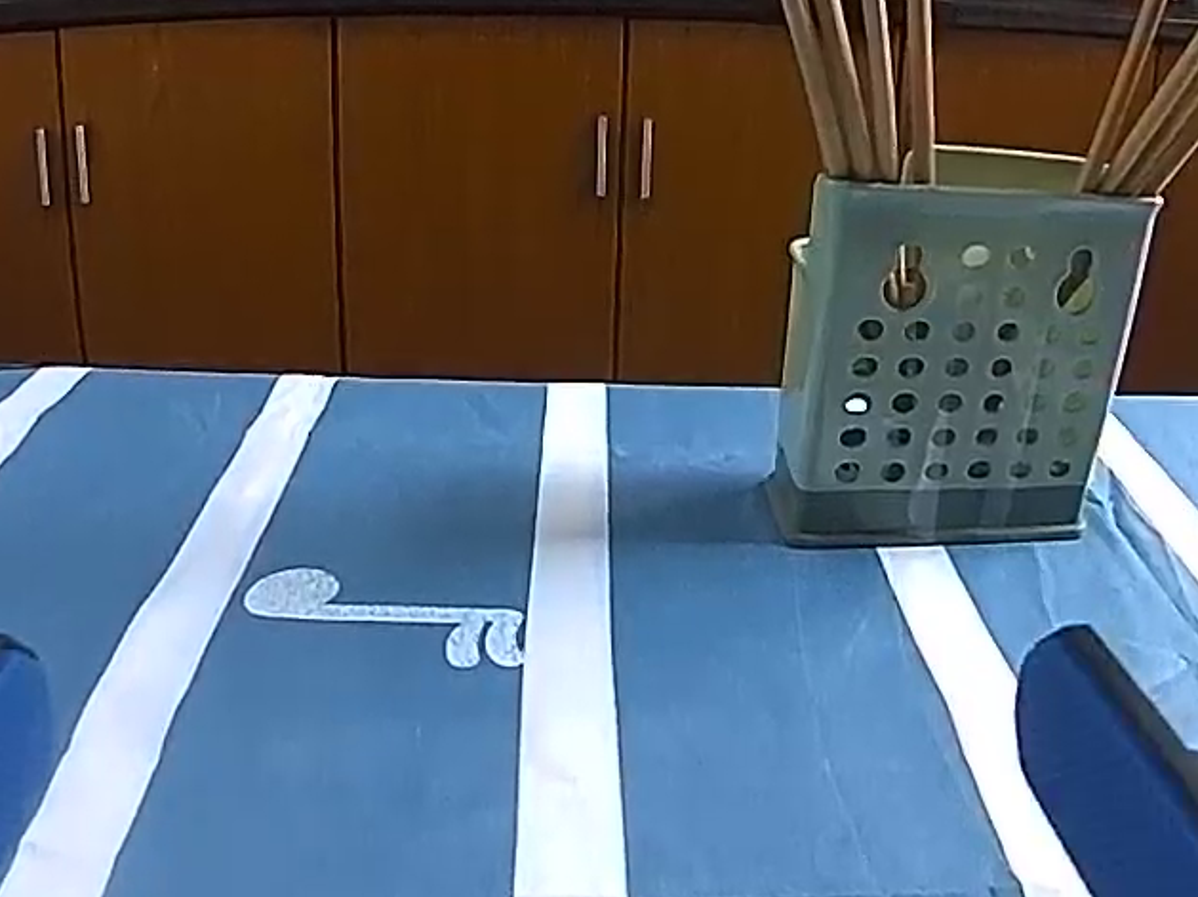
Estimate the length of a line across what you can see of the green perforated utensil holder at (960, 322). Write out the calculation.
Real size ≈ 15.6 cm
Edges: (942, 541), (983, 148)
Size in the image = √((983 − 942)² + (541 − 148)²) = 395 px
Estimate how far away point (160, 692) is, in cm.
33.9
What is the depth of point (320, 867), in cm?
27.5
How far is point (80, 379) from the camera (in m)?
0.565
